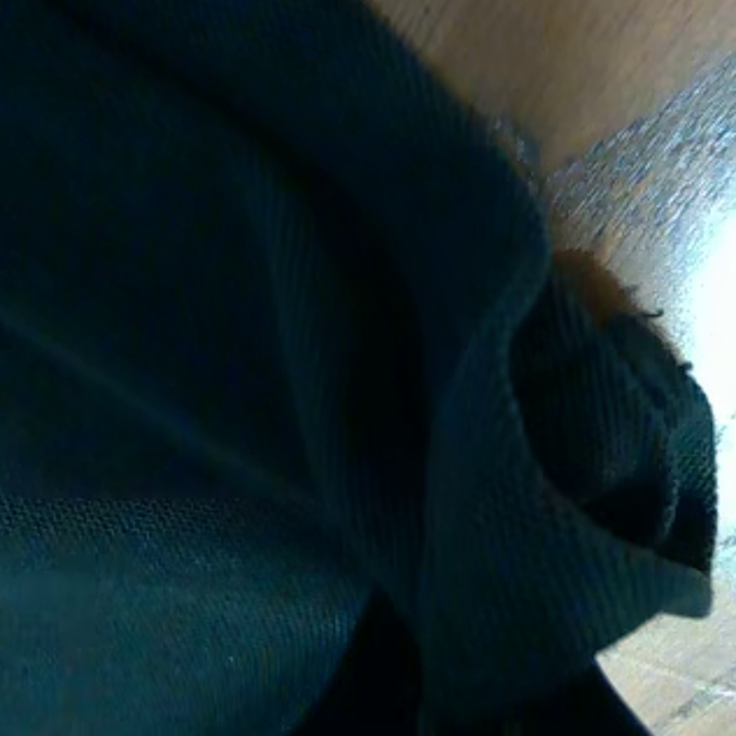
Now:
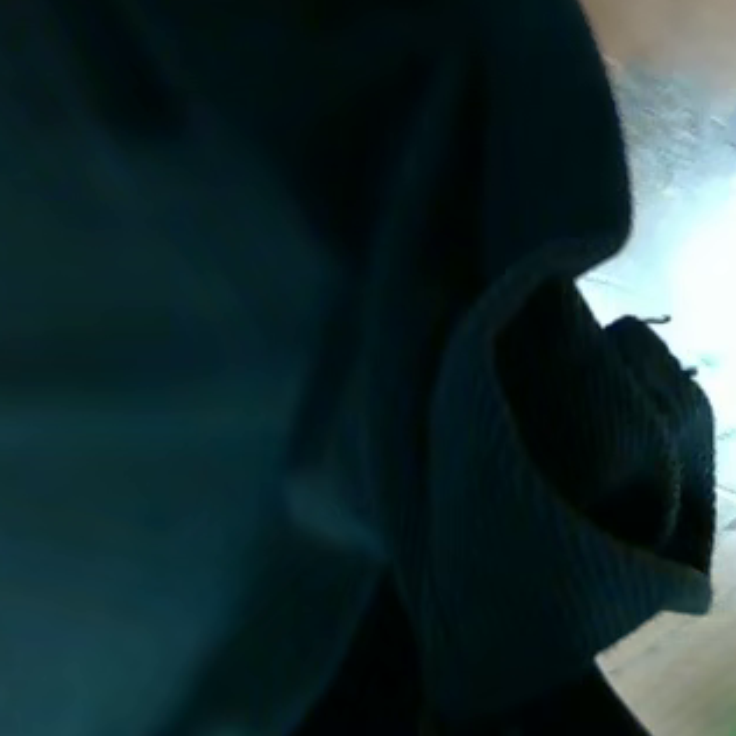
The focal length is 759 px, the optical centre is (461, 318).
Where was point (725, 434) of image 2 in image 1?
hidden
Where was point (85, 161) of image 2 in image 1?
out of view
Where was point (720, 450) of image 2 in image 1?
hidden
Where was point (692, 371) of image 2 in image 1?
hidden
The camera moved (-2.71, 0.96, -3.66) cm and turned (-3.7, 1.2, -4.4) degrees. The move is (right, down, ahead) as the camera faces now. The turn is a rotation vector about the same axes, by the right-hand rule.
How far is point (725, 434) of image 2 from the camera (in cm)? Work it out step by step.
Match in image 1: hidden, so can't triangulate
Estimated depth ≈ 14.1 cm
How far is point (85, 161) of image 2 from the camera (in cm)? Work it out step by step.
Match in image 1: out of view, so can't triangulate
Estimated depth ≈ 12.1 cm
